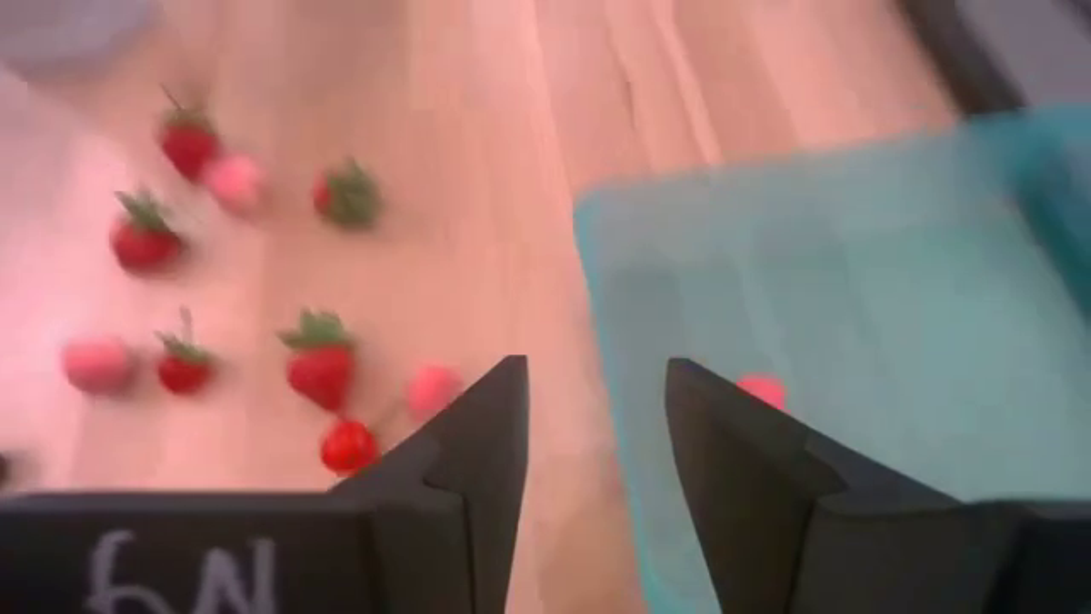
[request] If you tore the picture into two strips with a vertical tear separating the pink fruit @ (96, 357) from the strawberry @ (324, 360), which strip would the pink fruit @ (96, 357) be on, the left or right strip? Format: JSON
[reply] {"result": "left"}
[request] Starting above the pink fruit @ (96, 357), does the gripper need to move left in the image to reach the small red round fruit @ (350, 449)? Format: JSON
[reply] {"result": "no"}
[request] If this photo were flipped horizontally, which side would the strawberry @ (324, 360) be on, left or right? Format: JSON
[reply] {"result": "right"}
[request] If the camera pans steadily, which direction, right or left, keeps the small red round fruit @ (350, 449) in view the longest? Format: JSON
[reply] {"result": "left"}
